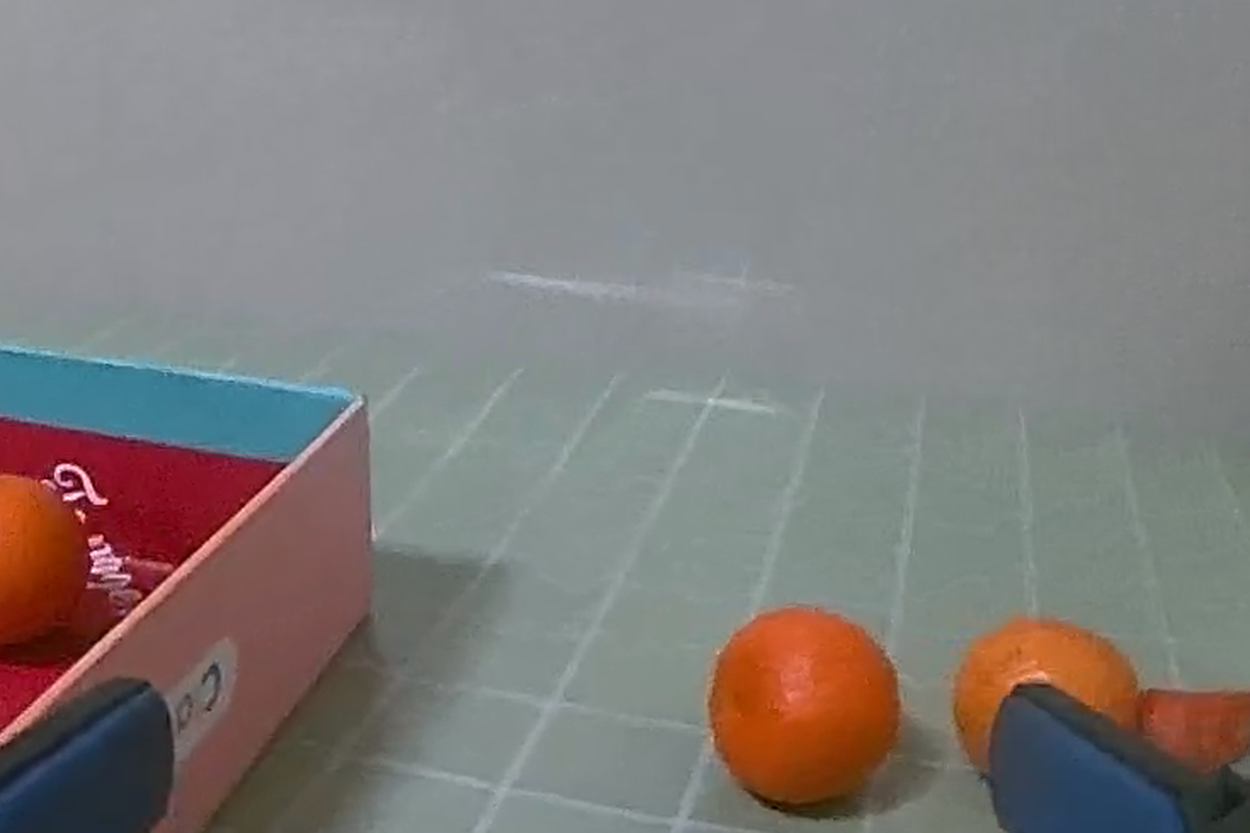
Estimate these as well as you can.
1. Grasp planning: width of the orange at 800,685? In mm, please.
38 millimeters
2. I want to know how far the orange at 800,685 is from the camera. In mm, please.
235 millimeters
